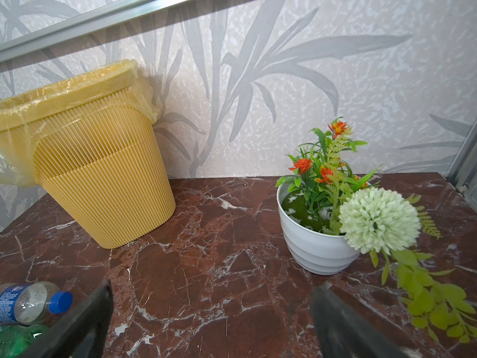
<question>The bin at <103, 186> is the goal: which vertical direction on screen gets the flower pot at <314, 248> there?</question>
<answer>Up</answer>
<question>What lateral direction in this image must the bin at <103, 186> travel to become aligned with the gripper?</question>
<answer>Right</answer>
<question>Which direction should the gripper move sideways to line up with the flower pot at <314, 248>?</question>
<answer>Right</answer>
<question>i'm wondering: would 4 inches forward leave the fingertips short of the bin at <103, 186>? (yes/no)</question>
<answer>Yes</answer>
